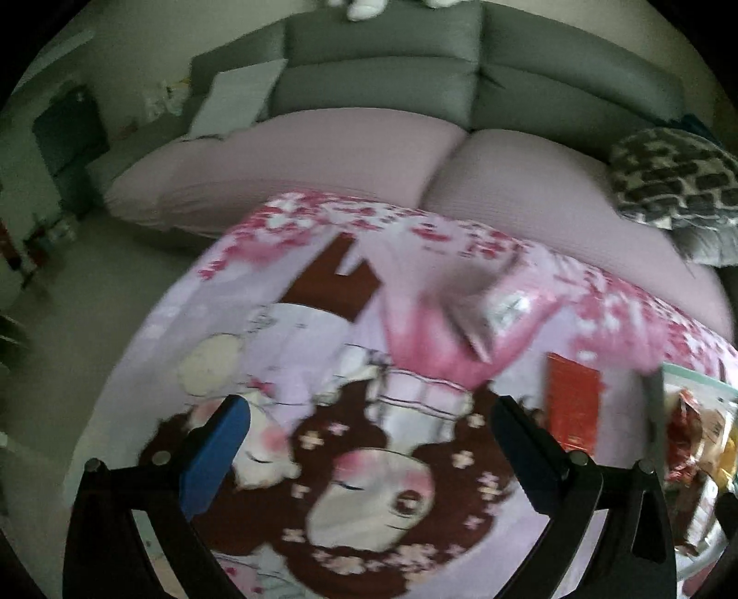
Of the spot at x=303, y=479 and the spot at x=187, y=242, the lower depth value goes to the spot at x=303, y=479.
From the lens, the spot at x=376, y=154 is about 498 mm away.
Checking the spot at x=406, y=400 against the spot at x=430, y=267, the farther from the camera turns out to be the spot at x=430, y=267.
Between the spot at x=442, y=137 and the spot at x=278, y=494, the lens is nearest to the spot at x=278, y=494.
Straight-line distance, the spot at x=442, y=137 to the spot at x=278, y=494: 767 mm.
The distance separating the spot at x=406, y=400 and the spot at x=303, y=479 is roughly 98 mm.
